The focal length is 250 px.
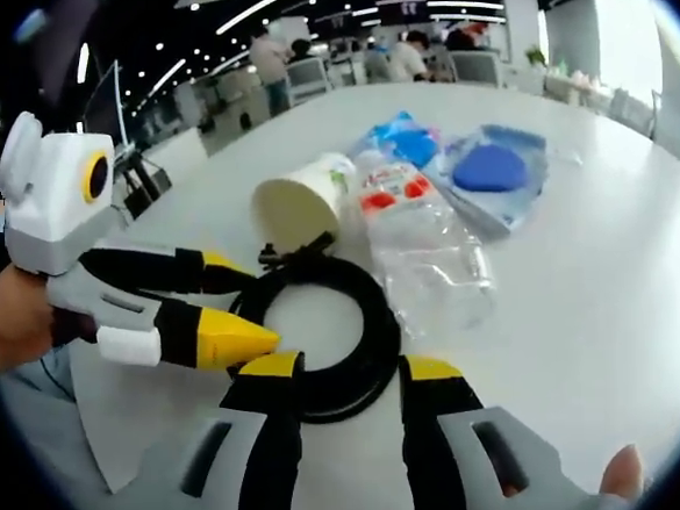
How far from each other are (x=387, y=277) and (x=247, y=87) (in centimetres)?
531.9

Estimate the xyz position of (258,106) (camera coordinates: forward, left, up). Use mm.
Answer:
(3676, 1487, 2647)

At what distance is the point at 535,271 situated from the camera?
13.4 cm

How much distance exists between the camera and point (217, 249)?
0.768 ft

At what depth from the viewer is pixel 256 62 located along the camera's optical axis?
2.342 m

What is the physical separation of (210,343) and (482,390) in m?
0.134

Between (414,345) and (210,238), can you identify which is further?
(210,238)

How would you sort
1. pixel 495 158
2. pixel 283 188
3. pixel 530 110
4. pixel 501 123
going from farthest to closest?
1. pixel 530 110
2. pixel 501 123
3. pixel 495 158
4. pixel 283 188

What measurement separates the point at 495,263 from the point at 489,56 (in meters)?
2.083

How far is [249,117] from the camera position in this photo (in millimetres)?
3930

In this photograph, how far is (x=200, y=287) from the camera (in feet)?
0.496

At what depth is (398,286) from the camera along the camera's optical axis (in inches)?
4.86

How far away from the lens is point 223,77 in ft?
11.729

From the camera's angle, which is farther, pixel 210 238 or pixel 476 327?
pixel 210 238

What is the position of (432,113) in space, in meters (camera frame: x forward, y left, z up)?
(0.401, -0.181, 0.277)

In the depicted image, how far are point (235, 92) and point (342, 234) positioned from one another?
5.317 metres

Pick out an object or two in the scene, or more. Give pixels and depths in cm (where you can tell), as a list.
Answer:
- paper cup (303, 200): 15.1 cm
- white tabletop (623, 264)
- blue packet (405, 136): 26.7 cm
- clear crushed plastic bottle (426, 246)
- black coiled cable (321, 322)

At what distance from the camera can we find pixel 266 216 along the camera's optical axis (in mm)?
173
